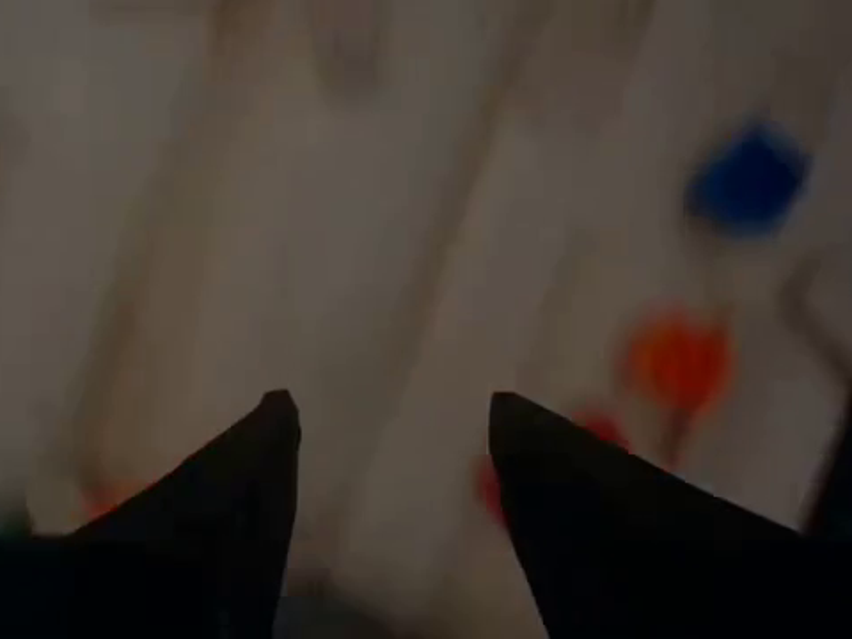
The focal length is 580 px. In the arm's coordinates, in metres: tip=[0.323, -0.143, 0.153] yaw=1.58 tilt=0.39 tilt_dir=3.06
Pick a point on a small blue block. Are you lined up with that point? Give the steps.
Small blue block: pixel (744, 189)
Spot straight below the gripper: (360, 381)
Offset right in the image: about 0.161 m
Offset up in the image: about 0.081 m
Image right, in the arm's axes = (cos(yaw), sin(yaw)) = (cos(1.58), sin(1.58)) = (-0.009, 1.000)
Image up, in the arm's axes = (-sin(yaw), cos(yaw)) = (-1.000, -0.009)
Move = offset right * image right + offset up * image up = 0.161 * (-0.009, 1.000) + 0.081 * (-1.000, -0.009) = (-0.082, 0.160) m
New position = tip + move = (0.323, -0.143) + (-0.082, 0.160) = (0.241, 0.017) m
Distance to move = sqrt((-0.082)^2 + 0.160^2) = 0.180 m
Lined up (within 0.02 m)? 0.180 >= 0.02, so no
